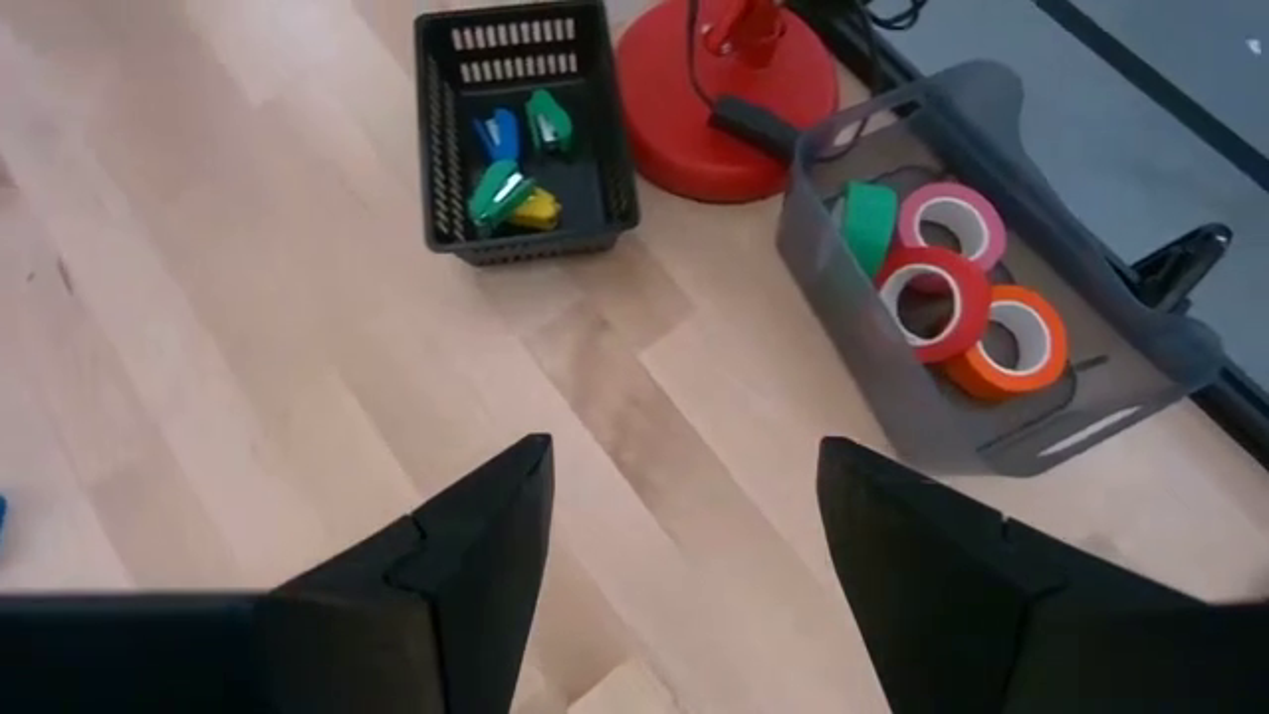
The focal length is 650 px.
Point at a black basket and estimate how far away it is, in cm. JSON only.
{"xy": [496, 52], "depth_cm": 40.2}
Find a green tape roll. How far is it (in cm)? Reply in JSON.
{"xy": [869, 199], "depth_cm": 34.0}
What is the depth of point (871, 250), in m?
0.334
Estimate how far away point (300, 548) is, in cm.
33.9
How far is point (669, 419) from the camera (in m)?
0.365
